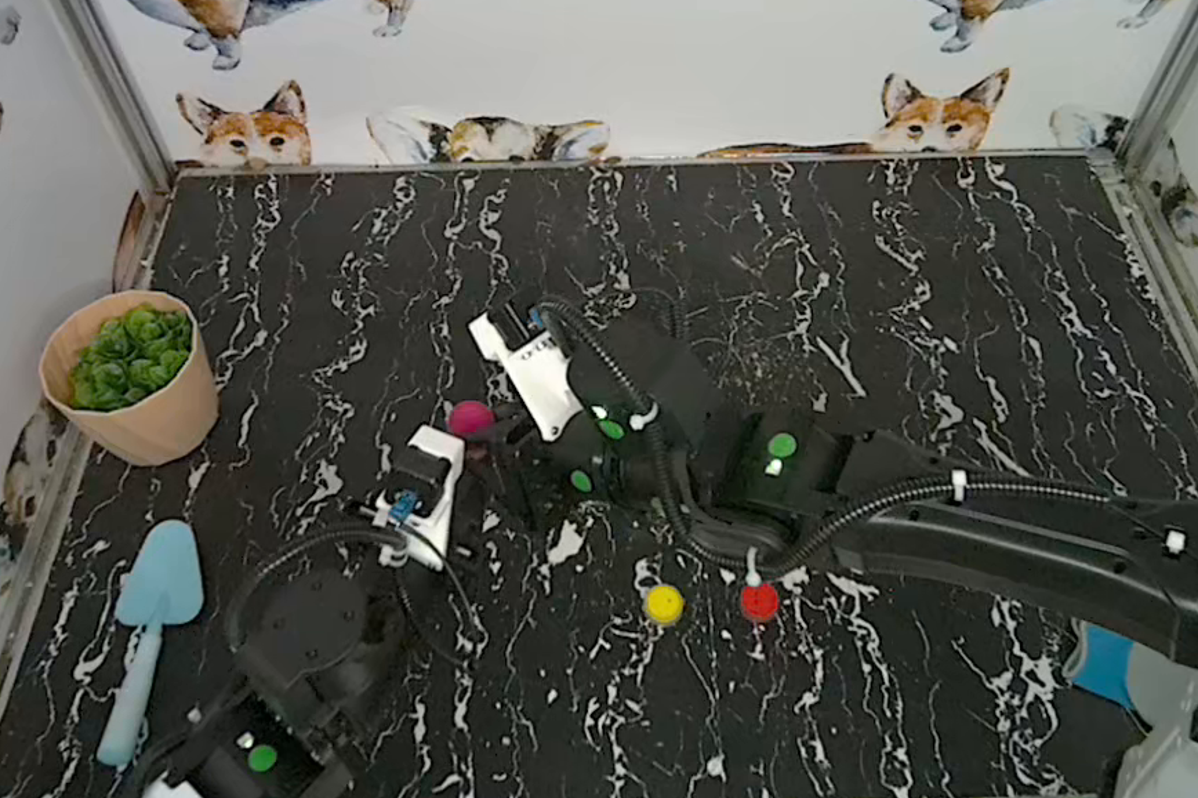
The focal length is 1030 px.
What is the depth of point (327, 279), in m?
1.139
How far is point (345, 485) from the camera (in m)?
0.975
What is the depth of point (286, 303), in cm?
111.9
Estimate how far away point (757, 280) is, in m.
1.134
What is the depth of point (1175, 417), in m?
1.019
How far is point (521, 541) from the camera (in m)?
0.937
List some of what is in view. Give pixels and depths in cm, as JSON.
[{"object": "green moss plant", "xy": [135, 351], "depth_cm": 92.7}, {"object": "beige paper plant pot", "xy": [151, 428], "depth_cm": 90.5}]
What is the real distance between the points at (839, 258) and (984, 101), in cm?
27.9
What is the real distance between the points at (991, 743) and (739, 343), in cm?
42.7
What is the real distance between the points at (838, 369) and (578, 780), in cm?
46.5
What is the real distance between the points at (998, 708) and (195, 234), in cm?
95.5
